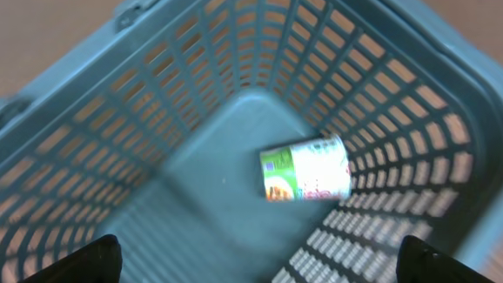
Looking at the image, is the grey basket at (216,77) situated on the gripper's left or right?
left
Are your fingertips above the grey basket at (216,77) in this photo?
no
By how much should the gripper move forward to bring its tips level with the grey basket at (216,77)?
roughly 286 millimetres
